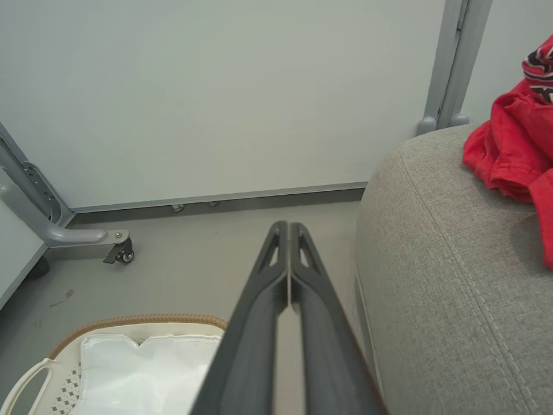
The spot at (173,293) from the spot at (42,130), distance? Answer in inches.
around 19.4 inches

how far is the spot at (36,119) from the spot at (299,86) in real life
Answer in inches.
around 23.5 inches

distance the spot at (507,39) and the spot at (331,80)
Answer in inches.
around 13.3 inches

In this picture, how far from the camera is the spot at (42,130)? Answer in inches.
around 25.4 inches

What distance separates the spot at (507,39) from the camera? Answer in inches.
around 20.0 inches

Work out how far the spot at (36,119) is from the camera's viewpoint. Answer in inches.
around 24.6 inches

